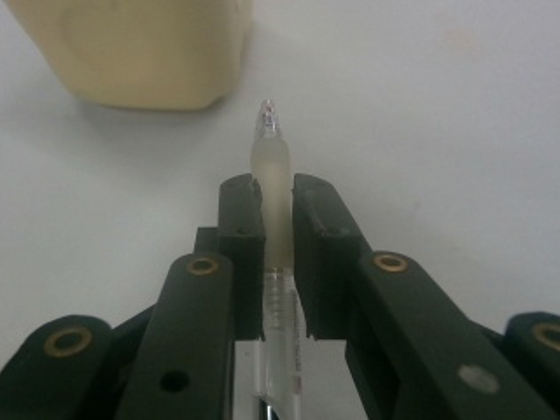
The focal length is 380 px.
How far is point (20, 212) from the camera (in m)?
0.157
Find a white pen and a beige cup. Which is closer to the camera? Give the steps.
White pen: pixel (275, 350), depth ≈ 9.1 cm
Beige cup: pixel (139, 53), depth ≈ 13.8 cm
Depths: 9.1 < 13.8
Closer to the camera: white pen
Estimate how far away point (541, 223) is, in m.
0.138
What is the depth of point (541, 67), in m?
0.171
